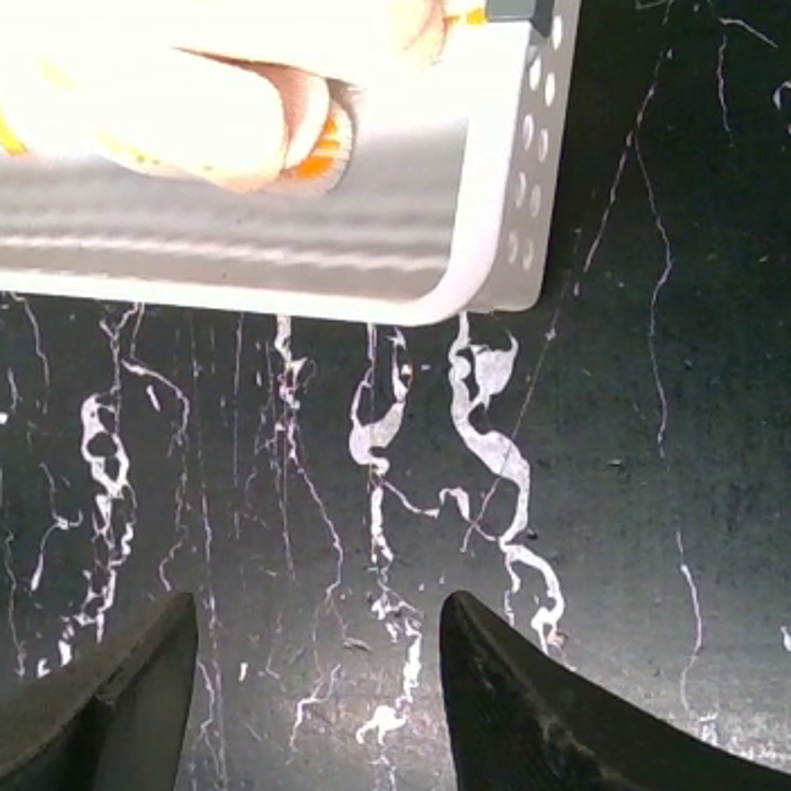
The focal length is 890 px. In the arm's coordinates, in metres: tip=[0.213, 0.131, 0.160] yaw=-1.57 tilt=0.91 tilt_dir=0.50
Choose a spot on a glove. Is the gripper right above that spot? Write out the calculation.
Glove: at (167, 57)
Spot straight below the gripper: (574, 517)
Offset right in the picture ~ -0.128 m
Offset up in the picture ~ 0.148 m
Picture right, in the arm's axes = (cos(yaw), sin(yaw)) = (cos(-1.57), sin(-1.57)) = (0.001, -1.000)
Picture up, in the arm's axes = (-sin(yaw), cos(yaw)) = (1.000, 0.001)
Move = offset right * picture right + offset up * picture up = -0.128 * (0.001, -1.000) + 0.148 * (1.000, 0.001) = (0.148, 0.128) m
Target = tip + move = (0.213, 0.131) + (0.148, 0.128) = (0.361, 0.259) m
Distance to move = sqrt(0.148**2 + 0.128**2) = 0.196 m
Lined up (within 0.02 m)? 0.196 >= 0.02, so no
